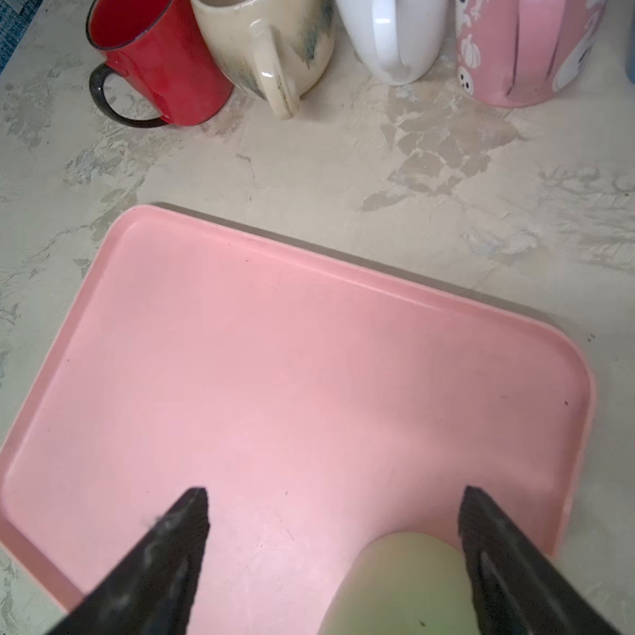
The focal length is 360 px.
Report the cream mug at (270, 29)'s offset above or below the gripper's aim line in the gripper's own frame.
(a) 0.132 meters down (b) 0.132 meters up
b
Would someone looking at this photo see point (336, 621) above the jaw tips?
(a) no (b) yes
a
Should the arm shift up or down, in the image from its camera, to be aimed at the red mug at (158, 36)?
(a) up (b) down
a
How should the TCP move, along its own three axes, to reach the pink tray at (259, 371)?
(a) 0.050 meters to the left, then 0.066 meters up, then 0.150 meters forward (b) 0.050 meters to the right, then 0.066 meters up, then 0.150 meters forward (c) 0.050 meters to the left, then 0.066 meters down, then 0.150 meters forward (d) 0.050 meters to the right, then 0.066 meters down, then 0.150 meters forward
c
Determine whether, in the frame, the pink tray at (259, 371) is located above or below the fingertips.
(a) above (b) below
a
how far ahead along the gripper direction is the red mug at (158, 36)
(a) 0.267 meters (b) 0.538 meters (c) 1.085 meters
a
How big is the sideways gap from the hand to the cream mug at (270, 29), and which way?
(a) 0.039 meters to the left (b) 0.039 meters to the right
a
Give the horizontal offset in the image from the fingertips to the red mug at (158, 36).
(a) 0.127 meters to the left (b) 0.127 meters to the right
a
